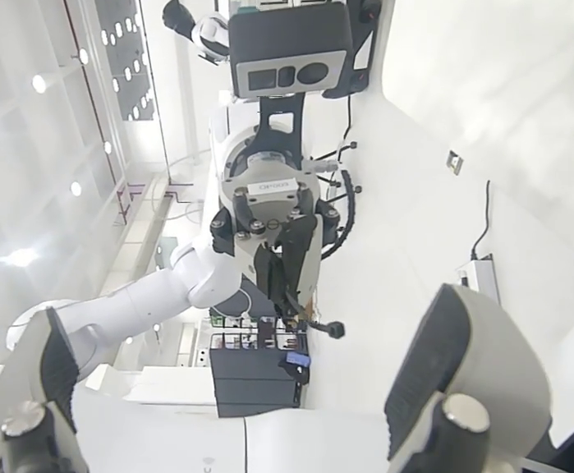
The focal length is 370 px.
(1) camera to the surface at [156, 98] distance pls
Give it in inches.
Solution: 284 inches
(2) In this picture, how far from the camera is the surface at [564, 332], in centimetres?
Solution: 114 centimetres
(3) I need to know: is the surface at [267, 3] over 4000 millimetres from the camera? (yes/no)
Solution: no
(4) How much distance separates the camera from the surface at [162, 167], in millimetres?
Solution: 7818 millimetres
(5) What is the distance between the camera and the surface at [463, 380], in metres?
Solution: 0.08 metres
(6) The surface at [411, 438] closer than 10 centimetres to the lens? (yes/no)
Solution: yes
